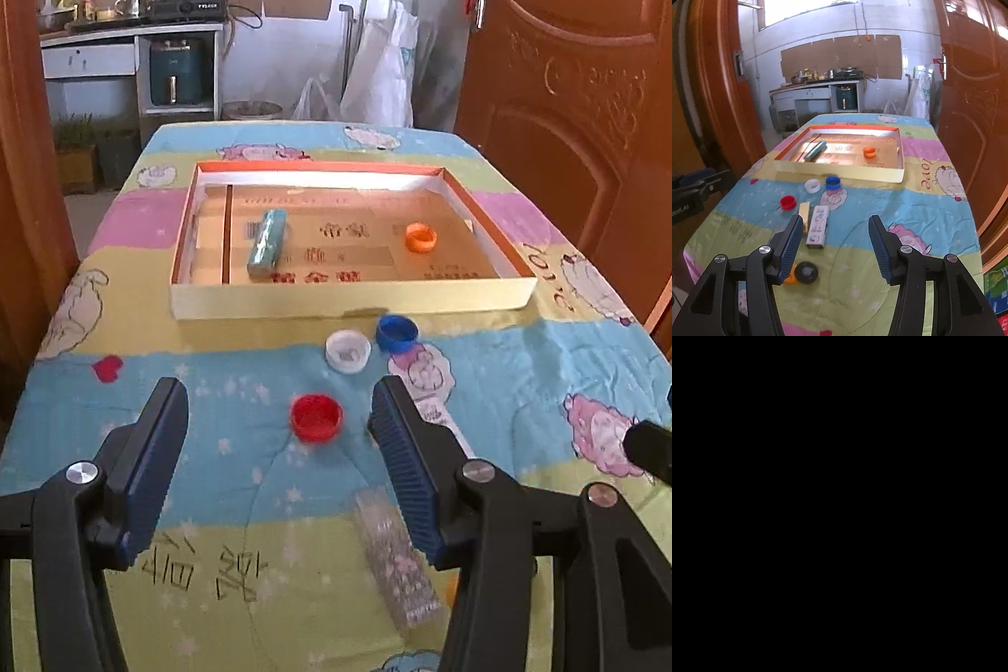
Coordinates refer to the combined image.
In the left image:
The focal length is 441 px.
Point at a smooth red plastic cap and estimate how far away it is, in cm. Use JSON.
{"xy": [317, 417], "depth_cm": 25.3}
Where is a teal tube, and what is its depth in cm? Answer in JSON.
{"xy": [266, 242], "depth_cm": 38.3}
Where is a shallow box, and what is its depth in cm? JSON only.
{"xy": [352, 304], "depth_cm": 32.5}
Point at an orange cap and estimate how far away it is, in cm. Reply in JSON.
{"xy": [420, 238], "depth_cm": 41.4}
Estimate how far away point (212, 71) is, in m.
1.709
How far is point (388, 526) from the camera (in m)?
0.184
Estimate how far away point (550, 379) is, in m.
0.278
